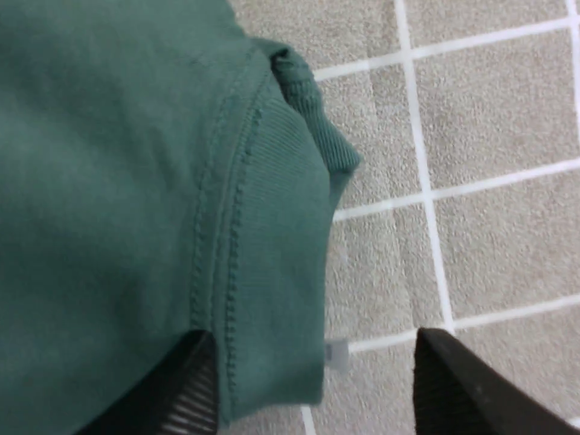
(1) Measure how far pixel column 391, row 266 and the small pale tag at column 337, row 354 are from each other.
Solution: They're about 3.1 cm apart.
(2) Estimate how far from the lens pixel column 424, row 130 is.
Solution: Roughly 15.5 cm.
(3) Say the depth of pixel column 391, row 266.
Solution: Roughly 16.0 cm from the viewpoint.
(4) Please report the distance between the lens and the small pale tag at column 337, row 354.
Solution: 16.4 cm.
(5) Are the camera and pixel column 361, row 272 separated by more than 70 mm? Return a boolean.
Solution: true
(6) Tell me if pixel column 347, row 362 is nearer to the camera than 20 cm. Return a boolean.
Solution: true
